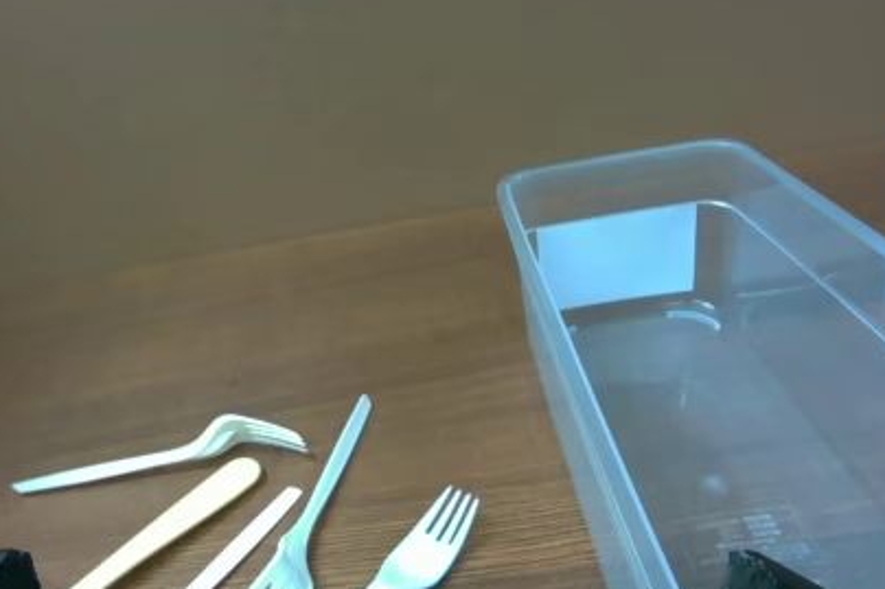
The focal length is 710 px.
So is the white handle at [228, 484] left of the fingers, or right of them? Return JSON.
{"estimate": "left"}

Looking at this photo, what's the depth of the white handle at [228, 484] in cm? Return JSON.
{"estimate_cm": 36.5}

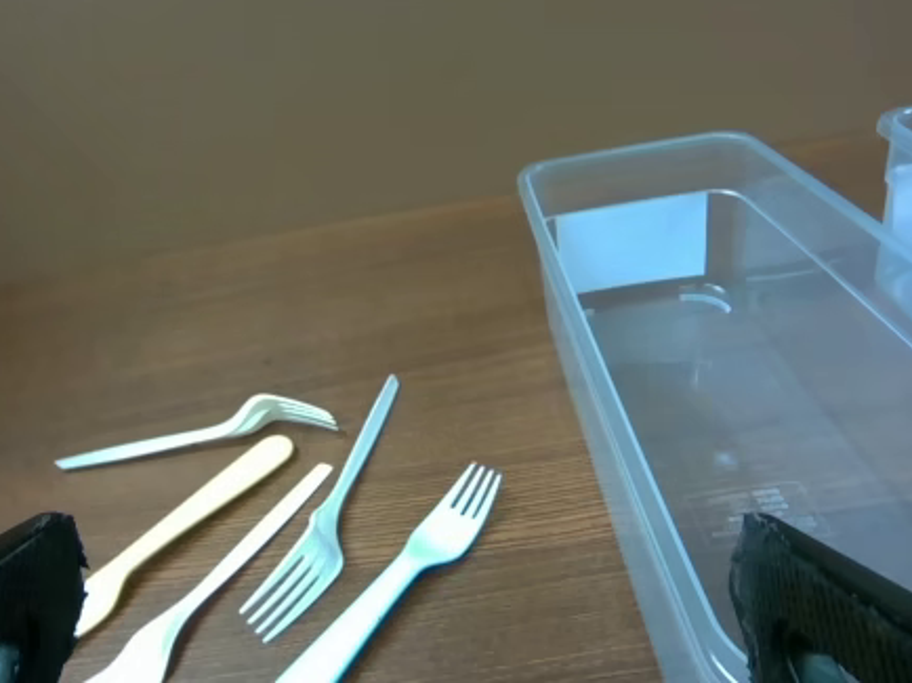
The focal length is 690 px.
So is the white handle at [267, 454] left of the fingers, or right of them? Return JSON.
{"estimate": "left"}

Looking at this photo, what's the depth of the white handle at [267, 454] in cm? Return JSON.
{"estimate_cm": 36.9}

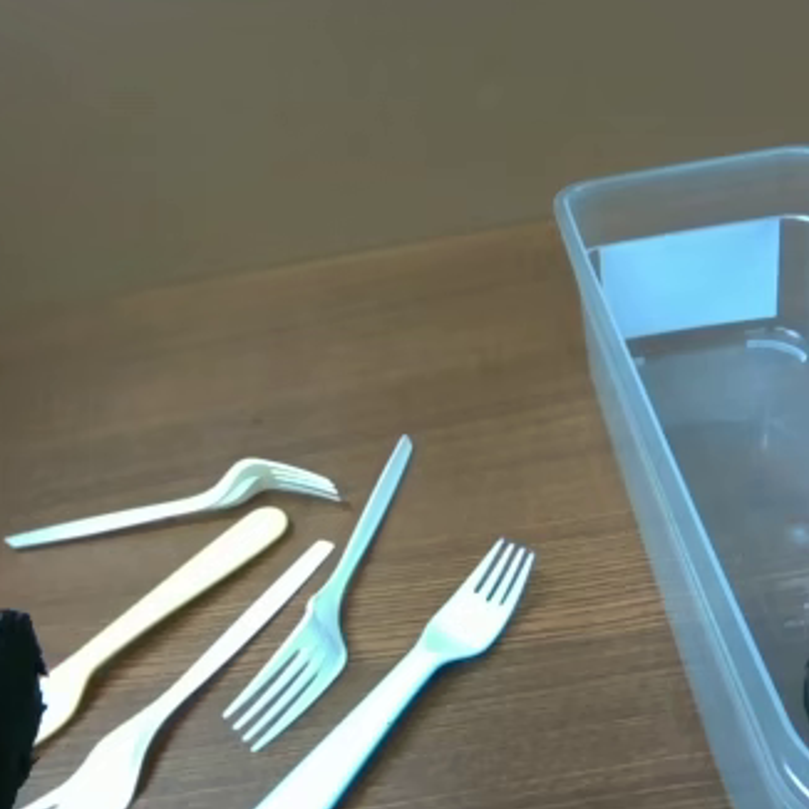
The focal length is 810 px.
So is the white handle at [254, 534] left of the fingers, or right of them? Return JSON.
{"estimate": "left"}

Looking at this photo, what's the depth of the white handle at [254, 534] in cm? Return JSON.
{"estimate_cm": 36.5}

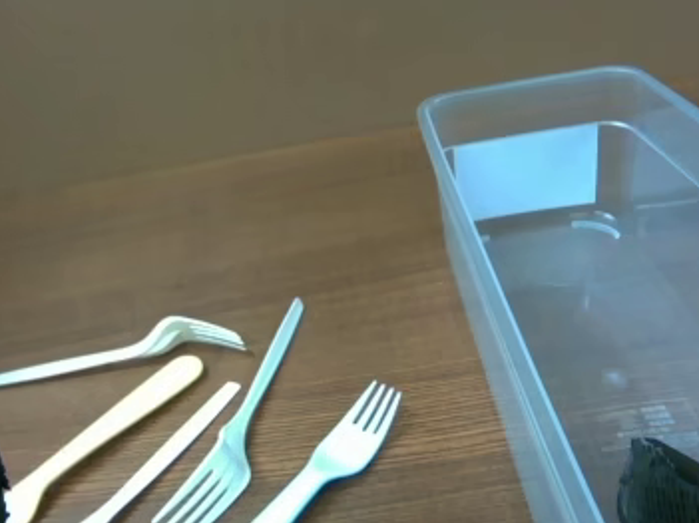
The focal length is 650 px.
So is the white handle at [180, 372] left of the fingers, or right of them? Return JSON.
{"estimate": "left"}

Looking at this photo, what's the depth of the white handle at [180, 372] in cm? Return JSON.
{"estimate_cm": 36.8}

